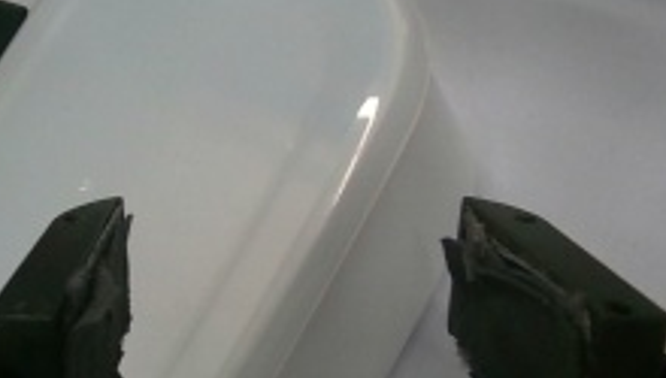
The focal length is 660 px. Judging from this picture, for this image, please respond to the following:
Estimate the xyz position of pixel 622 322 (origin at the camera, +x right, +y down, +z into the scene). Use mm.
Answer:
(28, 13, 70)

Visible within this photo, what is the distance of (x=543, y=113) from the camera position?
0.166m

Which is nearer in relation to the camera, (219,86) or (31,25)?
(219,86)

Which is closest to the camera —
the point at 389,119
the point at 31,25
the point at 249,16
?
the point at 389,119

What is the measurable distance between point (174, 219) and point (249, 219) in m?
0.016

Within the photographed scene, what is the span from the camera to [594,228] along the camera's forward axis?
150 millimetres

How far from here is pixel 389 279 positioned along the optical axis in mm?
161

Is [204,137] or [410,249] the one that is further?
[410,249]

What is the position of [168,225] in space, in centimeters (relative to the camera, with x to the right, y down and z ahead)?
(-3.0, 0.7, 11.4)

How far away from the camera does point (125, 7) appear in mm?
145

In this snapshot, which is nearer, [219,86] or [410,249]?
[219,86]

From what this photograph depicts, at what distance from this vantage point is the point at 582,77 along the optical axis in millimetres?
165

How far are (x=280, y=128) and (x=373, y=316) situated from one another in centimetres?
6.4

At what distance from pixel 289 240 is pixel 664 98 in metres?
0.099

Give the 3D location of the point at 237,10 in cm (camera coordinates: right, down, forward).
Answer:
(-1.9, -3.5, 12.9)

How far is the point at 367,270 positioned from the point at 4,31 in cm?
13.3

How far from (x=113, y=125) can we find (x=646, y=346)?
102 mm

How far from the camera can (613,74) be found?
0.163 m

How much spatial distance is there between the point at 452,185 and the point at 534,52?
39 millimetres

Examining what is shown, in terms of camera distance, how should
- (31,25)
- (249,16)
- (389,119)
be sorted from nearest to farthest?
(389,119) < (249,16) < (31,25)

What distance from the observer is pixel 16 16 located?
0.191 meters

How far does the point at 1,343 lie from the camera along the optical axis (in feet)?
0.204

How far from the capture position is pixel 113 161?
0.127 metres
